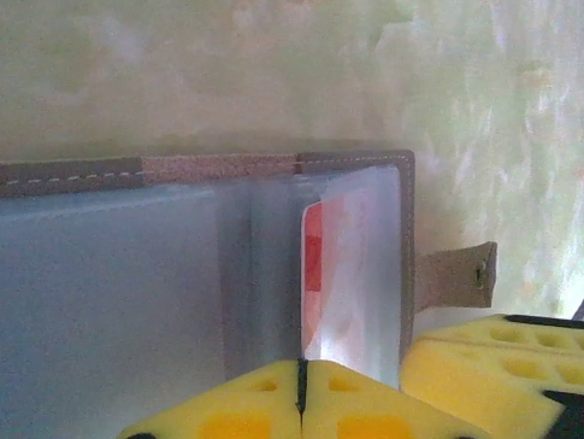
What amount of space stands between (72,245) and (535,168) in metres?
0.274

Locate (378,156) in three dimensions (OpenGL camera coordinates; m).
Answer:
(0.028, 0.020, -0.151)

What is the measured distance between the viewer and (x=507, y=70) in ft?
0.764

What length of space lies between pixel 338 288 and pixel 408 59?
0.278ft

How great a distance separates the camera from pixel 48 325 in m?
0.073

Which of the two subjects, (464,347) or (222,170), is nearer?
(222,170)

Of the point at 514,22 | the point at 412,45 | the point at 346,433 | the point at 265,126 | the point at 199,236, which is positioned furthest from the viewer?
the point at 514,22

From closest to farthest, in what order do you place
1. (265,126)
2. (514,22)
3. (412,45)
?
(265,126) < (412,45) < (514,22)

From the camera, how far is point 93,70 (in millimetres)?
84

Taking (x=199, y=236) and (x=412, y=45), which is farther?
(x=412, y=45)

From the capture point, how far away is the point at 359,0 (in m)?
0.139

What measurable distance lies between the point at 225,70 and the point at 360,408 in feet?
0.246

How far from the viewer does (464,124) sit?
0.200 metres

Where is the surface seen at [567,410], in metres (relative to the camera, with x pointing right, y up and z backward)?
(0.062, -0.043, -0.105)

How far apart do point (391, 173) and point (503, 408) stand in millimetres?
74

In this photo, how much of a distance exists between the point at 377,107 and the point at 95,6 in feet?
0.302

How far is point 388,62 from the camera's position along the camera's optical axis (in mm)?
153

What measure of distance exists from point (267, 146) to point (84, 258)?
55mm

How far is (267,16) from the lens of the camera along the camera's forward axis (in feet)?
0.372

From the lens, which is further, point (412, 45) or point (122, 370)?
point (412, 45)

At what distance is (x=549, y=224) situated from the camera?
0.310 metres

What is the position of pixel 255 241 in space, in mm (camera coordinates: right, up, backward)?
(-8, -5, -109)

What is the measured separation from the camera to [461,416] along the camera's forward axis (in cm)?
12.0
